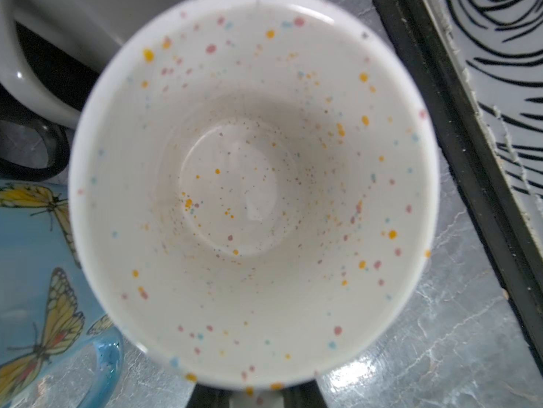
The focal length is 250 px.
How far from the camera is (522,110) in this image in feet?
0.59

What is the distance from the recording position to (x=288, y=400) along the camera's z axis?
0.202 ft

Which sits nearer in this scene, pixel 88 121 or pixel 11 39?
pixel 88 121

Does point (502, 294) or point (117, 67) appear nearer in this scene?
point (117, 67)

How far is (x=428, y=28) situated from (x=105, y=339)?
0.33 meters

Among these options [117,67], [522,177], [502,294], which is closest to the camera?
[117,67]

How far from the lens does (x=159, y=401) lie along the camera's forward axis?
0.600ft

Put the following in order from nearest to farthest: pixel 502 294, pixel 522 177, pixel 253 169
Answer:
pixel 253 169, pixel 502 294, pixel 522 177

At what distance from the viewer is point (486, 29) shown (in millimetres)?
180

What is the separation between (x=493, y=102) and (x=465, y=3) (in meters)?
0.07

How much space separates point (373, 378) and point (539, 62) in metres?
0.21

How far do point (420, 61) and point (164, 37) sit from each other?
22.4cm

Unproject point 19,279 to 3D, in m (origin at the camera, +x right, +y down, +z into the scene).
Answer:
(-0.084, 0.023, 0.077)

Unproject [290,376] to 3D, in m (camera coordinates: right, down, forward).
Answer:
(0.004, 0.039, 0.060)

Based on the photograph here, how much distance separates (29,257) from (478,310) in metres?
0.24

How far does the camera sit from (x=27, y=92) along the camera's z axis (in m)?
0.09

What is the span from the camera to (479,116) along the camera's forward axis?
213 millimetres

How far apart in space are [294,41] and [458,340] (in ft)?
0.66

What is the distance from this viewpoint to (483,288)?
17.0 cm

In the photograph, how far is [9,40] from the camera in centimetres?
8.0

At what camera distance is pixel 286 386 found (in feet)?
0.20

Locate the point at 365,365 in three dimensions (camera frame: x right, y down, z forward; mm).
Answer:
(64, 104, 174)
